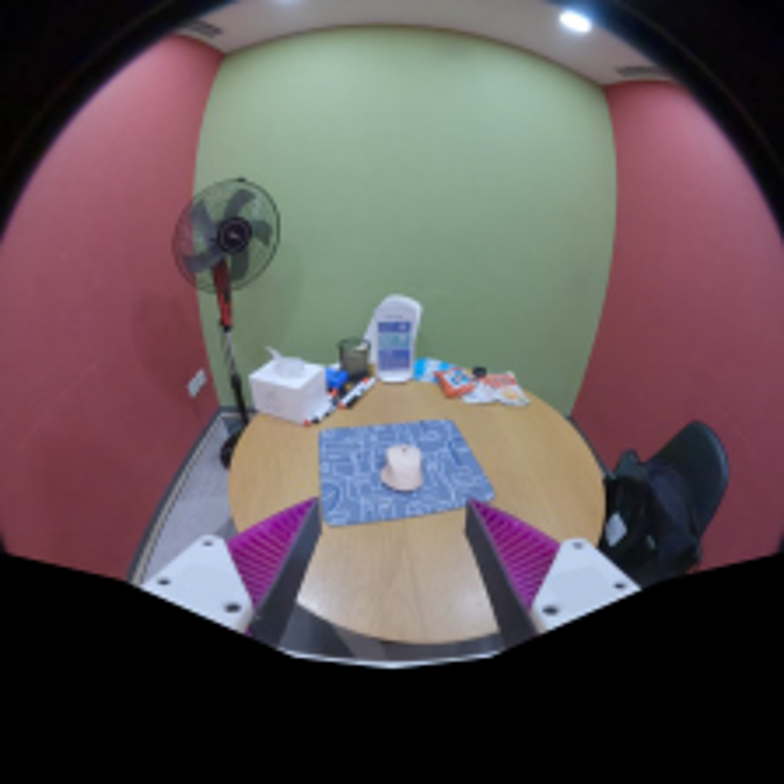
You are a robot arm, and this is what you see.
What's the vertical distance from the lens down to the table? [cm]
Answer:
40.8 cm.
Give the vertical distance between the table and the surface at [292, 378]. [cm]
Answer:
9.8 cm.
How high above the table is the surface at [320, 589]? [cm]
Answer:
0.0 cm.
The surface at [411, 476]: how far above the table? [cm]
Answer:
3.2 cm.
